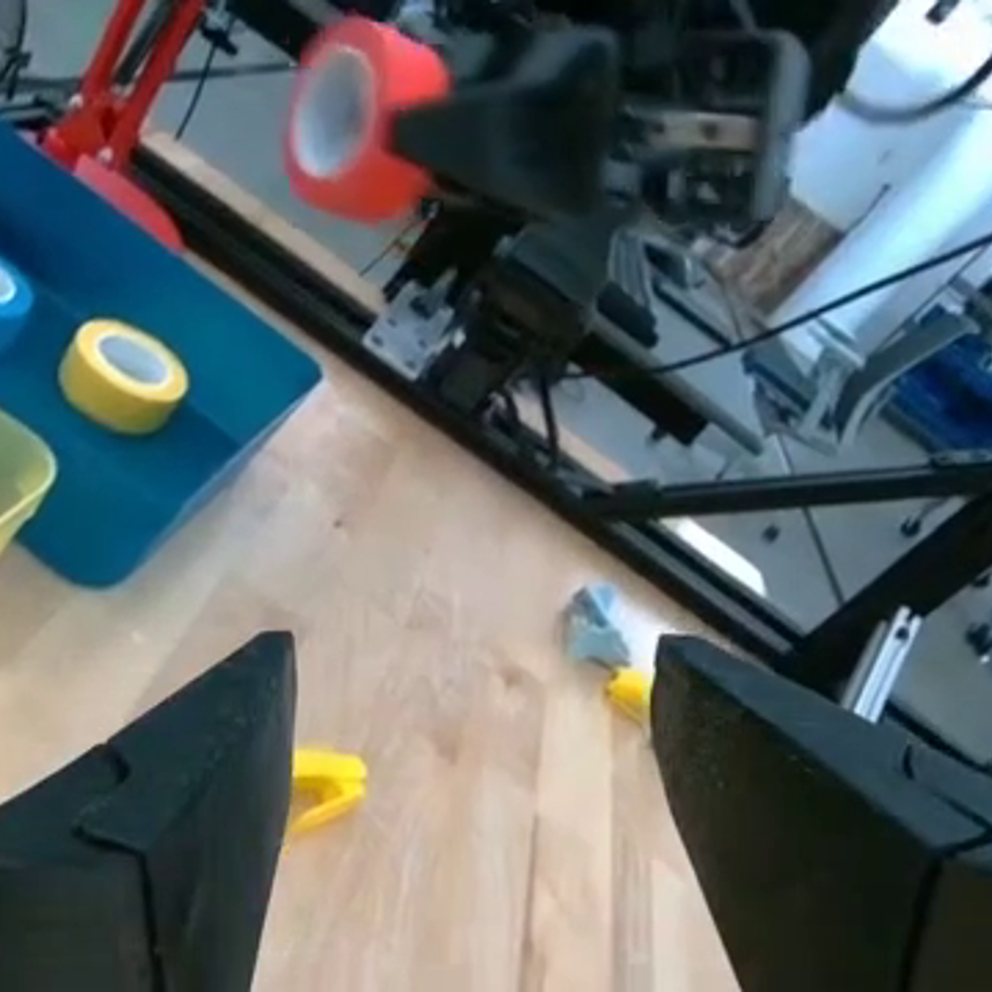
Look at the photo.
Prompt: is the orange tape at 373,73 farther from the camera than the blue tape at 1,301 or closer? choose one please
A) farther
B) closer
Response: B)

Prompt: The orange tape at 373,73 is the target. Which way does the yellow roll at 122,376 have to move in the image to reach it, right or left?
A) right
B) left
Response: A)

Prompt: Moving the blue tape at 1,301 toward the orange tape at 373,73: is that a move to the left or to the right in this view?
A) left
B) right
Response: B)

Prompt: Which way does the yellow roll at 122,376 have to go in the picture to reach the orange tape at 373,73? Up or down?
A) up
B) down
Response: A)

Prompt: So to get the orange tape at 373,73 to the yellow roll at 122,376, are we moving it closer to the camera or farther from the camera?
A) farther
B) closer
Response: A)

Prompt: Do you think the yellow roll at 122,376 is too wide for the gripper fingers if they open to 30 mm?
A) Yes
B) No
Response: A)

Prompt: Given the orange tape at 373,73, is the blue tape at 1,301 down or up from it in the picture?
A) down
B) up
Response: A)

